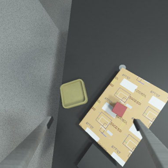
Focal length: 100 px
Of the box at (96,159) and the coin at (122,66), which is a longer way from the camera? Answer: The coin.
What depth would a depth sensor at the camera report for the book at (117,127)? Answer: 12.3 inches.
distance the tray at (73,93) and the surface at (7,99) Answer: 12.8 inches.
